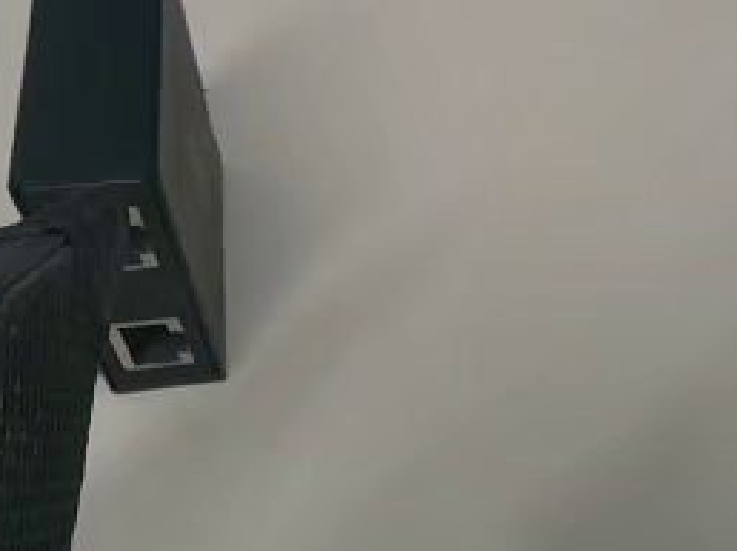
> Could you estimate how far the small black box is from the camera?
~144 millimetres
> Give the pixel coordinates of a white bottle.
not visible
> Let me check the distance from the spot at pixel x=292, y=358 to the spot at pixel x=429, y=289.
~24 millimetres
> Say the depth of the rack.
rack not found
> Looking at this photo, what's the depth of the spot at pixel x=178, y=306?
~160 millimetres
